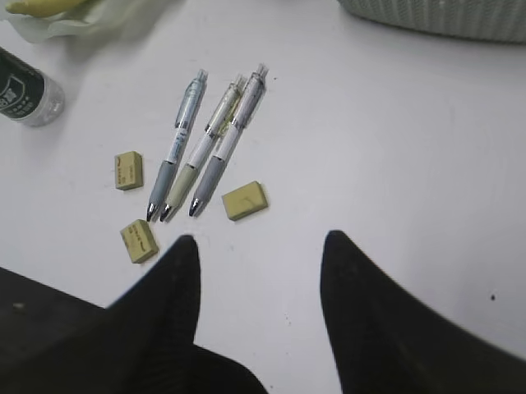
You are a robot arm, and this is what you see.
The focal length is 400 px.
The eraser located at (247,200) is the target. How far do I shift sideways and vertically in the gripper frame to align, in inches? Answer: left by 0.3 in, then down by 2.6 in
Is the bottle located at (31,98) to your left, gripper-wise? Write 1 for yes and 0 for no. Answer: 1
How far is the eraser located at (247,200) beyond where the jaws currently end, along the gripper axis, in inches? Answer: 6.9 in
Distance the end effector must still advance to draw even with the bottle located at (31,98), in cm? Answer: 28.3 cm
